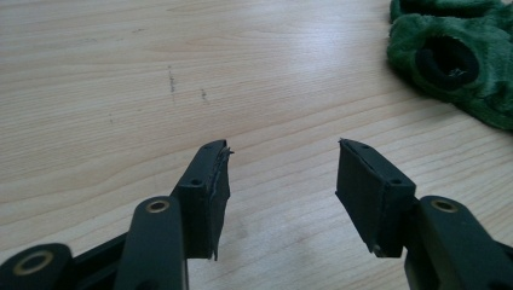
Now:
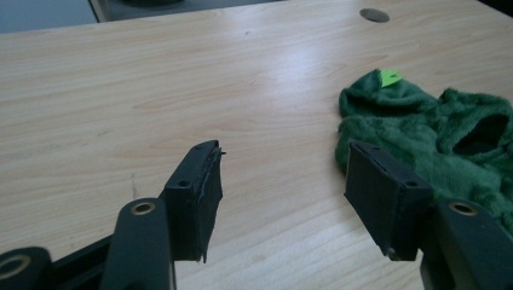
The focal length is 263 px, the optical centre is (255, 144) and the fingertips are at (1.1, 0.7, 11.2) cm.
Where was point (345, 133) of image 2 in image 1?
[399, 32]
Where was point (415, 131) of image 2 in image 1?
[483, 31]
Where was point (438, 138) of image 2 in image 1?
[510, 38]
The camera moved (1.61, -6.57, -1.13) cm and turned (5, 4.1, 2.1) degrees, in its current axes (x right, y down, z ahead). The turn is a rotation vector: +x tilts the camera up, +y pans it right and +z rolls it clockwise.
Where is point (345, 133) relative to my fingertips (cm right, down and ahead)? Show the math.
In image 1: (399, 32)
Lens distortion: small
With the camera's turn undone = (399, 32) rotated by (-5, -4.1, -2.1) degrees = (368, 57)
Shift in y = 57 - 133 = -76 px
Pixels from centre = 57 - 144 = -87 px
Depth = (focal length * move down - pixels from centre * move ahead) / shift = (263 * (-6.57) - (-87) * (-1.13)) / (-76) = (-1727.91 - 98.31) / (-76) = -1826.22 / (-76) = 24.0 cm
Right of the camera = (x - centre x) * depth / focal length = (345 - 255) * 24.0 / 263 = 8.2 cm
Down from the camera = (y - centre y) * depth / focal length = (133 - 144) * 24.0 / 263 = -1.0 cm
From the fingertips = (right, down, depth) - fingertips = (8.2, -1.0, 24.0) - (1.1, 0.7, 11.2) = (7.1, -1.7, 12.8) cm
Would the fingertips close on that exact spot? no
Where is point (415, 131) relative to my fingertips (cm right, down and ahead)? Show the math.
In image 1: (483, 31)
Lens distortion: small
With the camera's turn undone = (483, 31) rotated by (-5, -4.1, -2.1) degrees = (442, 55)
Shift in y = 55 - 131 = -76 px
Pixels from centre = 55 - 144 = -89 px
Depth = (focal length * move down - pixels from centre * move ahead) / shift = (263 * (-6.57) - (-89) * (-1.13)) / (-76) = (-1727.91 - 100.57) / (-76) = -1828.48 / (-76) = 24.1 cm
Right of the camera = (x - centre x) * depth / focal length = (415 - 255) * 24.1 / 263 = 14.7 cm
Down from the camera = (y - centre y) * depth / focal length = (131 - 144) * 24.1 / 263 = -1.2 cm
From the fingertips = (right, down, depth) - fingertips = (14.7, -1.2, 24.1) - (1.1, 0.7, 11.2) = (13.6, -1.9, 12.9) cm
Would the fingertips close on that exact spot? no
